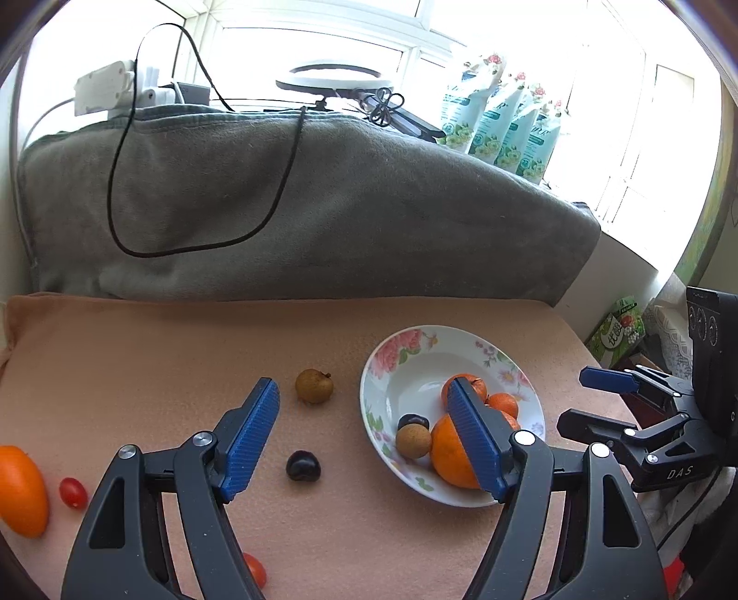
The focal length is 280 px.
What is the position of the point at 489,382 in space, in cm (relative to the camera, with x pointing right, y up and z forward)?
(12.7, -7.6, 26.0)

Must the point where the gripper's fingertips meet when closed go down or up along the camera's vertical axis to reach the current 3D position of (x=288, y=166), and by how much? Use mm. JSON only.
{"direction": "up", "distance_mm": 144}

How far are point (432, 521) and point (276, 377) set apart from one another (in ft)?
0.564

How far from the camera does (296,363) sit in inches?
9.64

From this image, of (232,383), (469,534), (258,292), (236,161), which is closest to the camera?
(469,534)

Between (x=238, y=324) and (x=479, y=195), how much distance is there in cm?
27.6

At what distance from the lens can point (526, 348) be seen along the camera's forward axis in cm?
33.4

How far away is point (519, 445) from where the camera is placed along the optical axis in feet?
0.221

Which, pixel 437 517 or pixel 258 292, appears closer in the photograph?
pixel 437 517

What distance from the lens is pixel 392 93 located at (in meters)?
0.285

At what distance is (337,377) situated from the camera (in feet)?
0.804

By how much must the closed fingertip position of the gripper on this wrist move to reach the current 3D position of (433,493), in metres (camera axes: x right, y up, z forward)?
(0.046, -0.088, 0.023)

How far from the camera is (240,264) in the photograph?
0.230 m

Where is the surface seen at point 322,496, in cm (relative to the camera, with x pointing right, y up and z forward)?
(-2.8, -13.1, 16.2)

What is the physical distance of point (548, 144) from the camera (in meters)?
0.401

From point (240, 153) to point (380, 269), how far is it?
170mm

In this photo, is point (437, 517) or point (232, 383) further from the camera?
point (232, 383)

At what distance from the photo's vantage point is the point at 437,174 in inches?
9.31

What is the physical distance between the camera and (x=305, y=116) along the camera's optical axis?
0.653 feet

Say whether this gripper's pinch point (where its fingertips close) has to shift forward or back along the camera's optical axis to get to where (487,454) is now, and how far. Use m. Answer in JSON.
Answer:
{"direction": "back", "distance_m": 0.059}

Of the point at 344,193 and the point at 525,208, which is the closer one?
the point at 344,193

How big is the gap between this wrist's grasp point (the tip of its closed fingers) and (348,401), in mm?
108

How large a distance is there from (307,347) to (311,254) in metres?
0.086

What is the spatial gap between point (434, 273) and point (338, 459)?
0.223m

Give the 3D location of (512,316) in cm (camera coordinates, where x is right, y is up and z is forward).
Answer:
(21.8, -1.4, 37.6)

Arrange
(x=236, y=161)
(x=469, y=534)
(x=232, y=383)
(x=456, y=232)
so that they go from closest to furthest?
(x=469, y=534) < (x=236, y=161) < (x=232, y=383) < (x=456, y=232)
